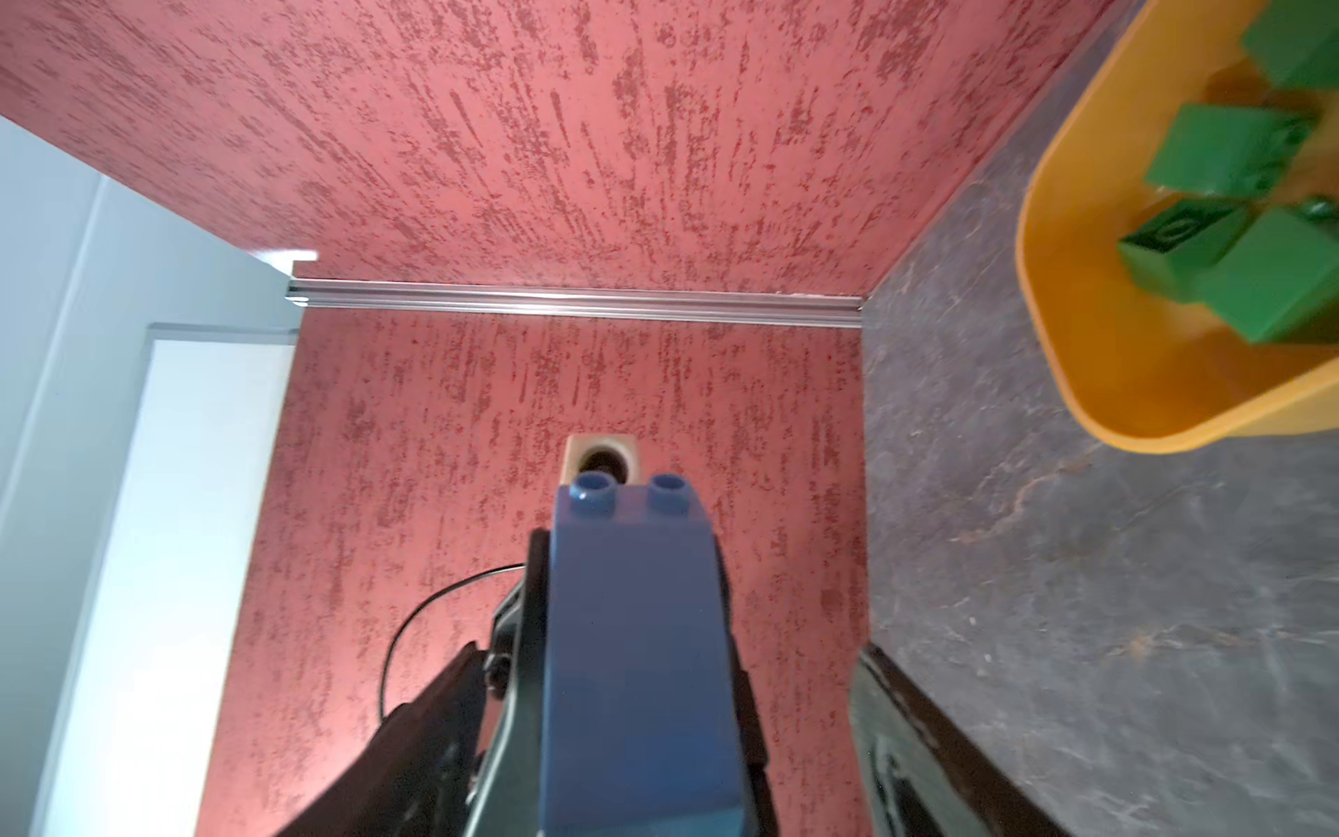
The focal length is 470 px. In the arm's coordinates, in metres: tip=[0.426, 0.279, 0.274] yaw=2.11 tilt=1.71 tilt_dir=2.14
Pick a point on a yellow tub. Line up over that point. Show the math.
Yellow tub: pixel (1164, 385)
Where the gripper would land: (656, 675)
Offset right in the image ≈ 0.165 m
Offset up in the image ≈ 0.006 m
Image right, in the arm's axes = (cos(yaw), sin(yaw)) = (cos(2.11), sin(2.11)) = (-0.513, 0.858)
Image up, in the arm's axes = (-sin(yaw), cos(yaw)) = (-0.858, -0.513)
Move = offset right × image right + offset up × image up = 0.165 × (-0.513, 0.858) + 0.006 × (-0.858, -0.513) = (-0.090, 0.138) m
Goal = tip + move = (0.426, 0.279) + (-0.090, 0.138) = (0.336, 0.417) m
Length of the move = √((-0.090)² + 0.138²) = 0.165 m
Lined up to begin with (within 0.02 m)? 0.165 ≥ 0.02, so no
